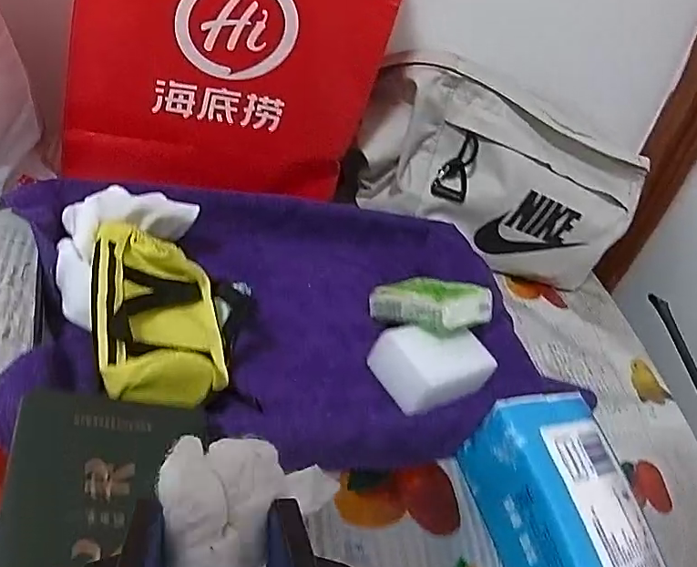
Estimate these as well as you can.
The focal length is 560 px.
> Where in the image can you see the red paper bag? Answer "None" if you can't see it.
(233,24)
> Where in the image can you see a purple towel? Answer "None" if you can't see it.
(315,324)
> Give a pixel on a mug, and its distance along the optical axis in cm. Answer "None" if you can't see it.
None
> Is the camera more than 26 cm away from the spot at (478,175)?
yes
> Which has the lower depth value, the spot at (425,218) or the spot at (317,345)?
Looking at the spot at (425,218) and the spot at (317,345), the camera sits closer to the spot at (317,345).
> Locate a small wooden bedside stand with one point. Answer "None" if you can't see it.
None
